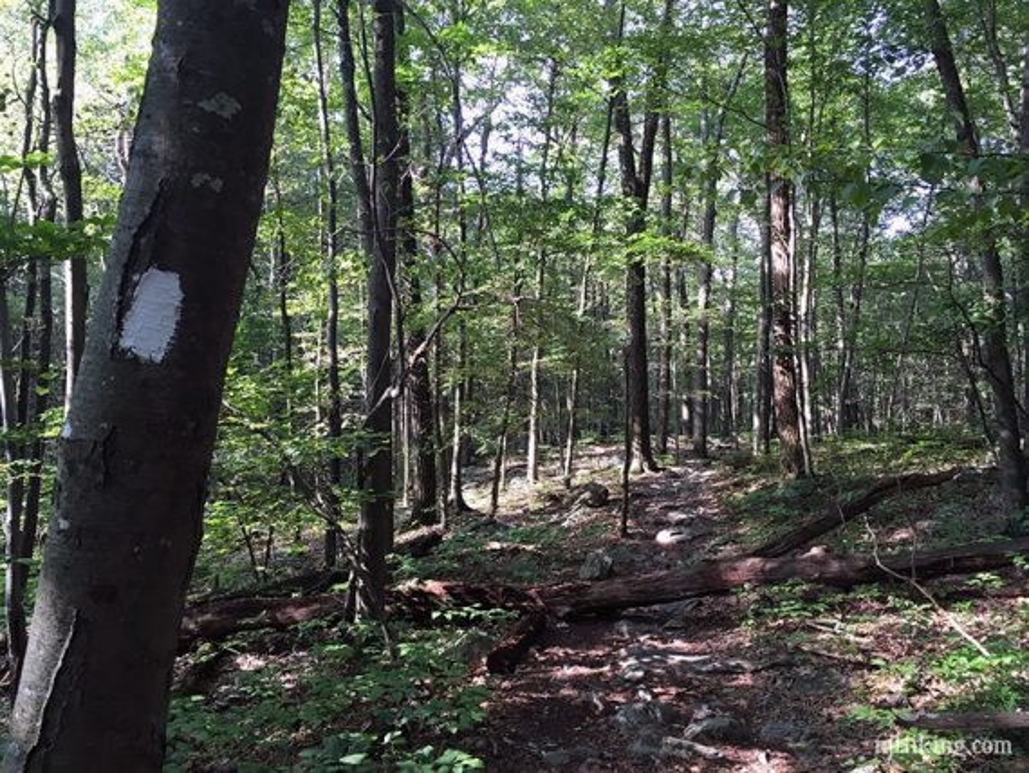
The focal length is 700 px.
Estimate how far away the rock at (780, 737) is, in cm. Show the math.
Endpoints: (757, 735), (807, 735)
Actual size ~ 32.7 cm
Size in the image = 807 - 757 = 50 px
Depth = focal length * actual size / size in the image = 700 * 32.7 / 50 = 457.8 cm
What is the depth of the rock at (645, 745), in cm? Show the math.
Endpoints: (627, 747), (661, 744)
Actual size ~ 22.3 cm
Size in the image = sqrt((661 - 627)**2 + (747 - 744)**2) = 34 px
Depth = focal length * actual size / size in the image = 700 * 22.3 / 34 = 459.1 cm
